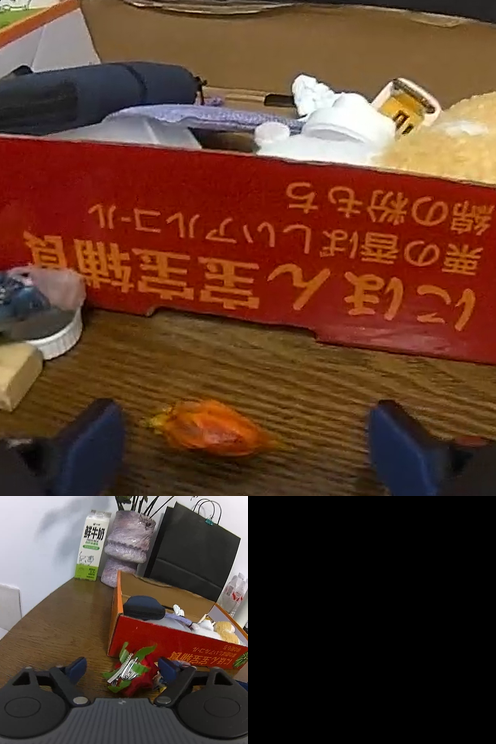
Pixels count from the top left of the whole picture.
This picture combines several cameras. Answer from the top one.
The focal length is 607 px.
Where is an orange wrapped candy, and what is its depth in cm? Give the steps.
Pixel: (215, 428)
Edge pixels: (148, 418), (271, 436)
Size in the image = √((271 - 148)² + (436 - 418)²) = 124 px
True size ≈ 3.5 cm
Distance from the camera = focal length × true size / size in the image = 607 × 3.5 / 124 = 17.1 cm
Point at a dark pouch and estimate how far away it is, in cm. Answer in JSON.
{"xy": [76, 99], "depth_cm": 24.0}
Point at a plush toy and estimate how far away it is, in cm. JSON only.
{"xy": [475, 145], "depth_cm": 18.4}
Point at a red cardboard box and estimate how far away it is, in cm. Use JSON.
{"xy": [288, 251], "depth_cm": 18.3}
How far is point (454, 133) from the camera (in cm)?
19.5
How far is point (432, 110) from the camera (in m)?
0.25
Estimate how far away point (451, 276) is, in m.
0.18
